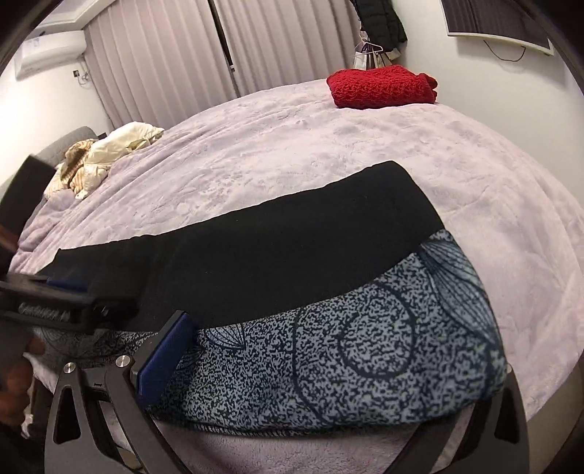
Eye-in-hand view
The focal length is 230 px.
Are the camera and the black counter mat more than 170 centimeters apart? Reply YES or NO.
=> I can't spot any black counter mat.
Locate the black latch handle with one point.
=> I don't see the black latch handle anywhere in the frame.
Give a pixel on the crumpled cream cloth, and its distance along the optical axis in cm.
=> (109,153), 74 centimeters
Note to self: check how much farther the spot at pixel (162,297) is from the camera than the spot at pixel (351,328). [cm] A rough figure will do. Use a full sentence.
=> The camera's distance to the spot at pixel (162,297) is greater than its distance to the spot at pixel (351,328) by 5 centimeters.
